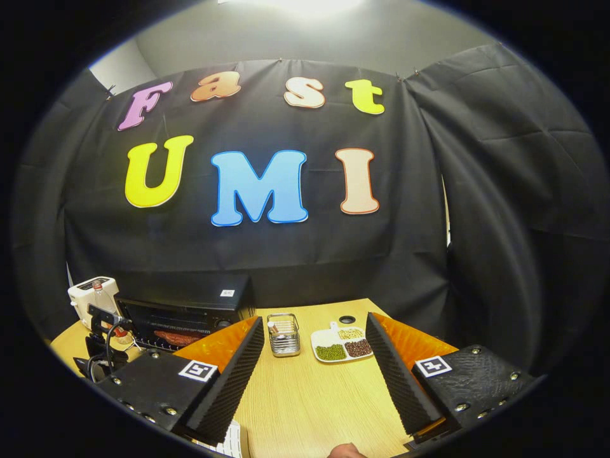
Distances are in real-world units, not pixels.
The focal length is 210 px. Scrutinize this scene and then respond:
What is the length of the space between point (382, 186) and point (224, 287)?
0.674 metres

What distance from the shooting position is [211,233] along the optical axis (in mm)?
661

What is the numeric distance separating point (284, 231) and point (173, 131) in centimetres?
66.2

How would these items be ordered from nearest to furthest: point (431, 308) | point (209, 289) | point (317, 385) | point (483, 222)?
1. point (317, 385)
2. point (209, 289)
3. point (483, 222)
4. point (431, 308)

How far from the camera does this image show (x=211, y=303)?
0.352 metres

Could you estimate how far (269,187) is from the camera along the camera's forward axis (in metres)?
0.679

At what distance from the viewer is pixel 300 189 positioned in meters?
0.698

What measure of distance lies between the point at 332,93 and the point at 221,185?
660 mm

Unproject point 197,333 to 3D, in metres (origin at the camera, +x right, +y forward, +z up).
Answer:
(-0.232, 0.336, -0.249)

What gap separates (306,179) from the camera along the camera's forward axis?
0.702m

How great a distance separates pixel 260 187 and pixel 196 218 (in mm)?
264

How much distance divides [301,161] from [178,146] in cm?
49.0

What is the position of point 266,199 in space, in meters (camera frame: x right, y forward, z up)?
(-0.131, 0.678, 0.114)

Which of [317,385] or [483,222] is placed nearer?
[317,385]

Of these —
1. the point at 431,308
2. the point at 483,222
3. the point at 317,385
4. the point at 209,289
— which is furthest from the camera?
the point at 431,308

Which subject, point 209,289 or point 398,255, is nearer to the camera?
point 209,289

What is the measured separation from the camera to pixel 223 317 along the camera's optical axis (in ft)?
1.108

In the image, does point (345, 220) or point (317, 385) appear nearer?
point (317, 385)

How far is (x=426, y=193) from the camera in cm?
75.3

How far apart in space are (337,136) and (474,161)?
0.586 m

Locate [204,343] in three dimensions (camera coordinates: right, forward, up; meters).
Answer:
(-0.060, 0.093, -0.076)

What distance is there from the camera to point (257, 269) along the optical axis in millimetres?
681

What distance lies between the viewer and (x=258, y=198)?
2.214 ft
